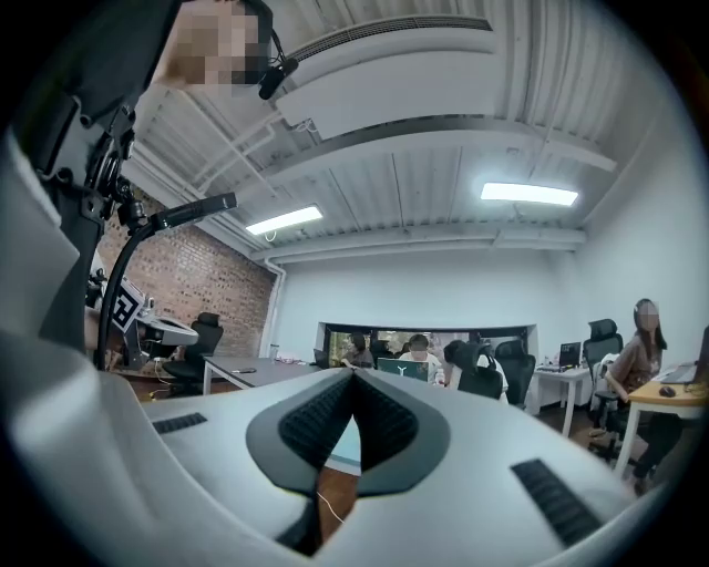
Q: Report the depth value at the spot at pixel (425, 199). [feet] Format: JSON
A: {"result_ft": 6.2}
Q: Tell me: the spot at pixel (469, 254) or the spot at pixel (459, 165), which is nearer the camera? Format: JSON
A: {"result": "spot at pixel (459, 165)"}
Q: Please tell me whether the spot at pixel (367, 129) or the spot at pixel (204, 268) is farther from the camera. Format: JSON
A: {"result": "spot at pixel (204, 268)"}
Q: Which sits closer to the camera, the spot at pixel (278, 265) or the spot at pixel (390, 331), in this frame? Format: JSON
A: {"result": "spot at pixel (390, 331)"}
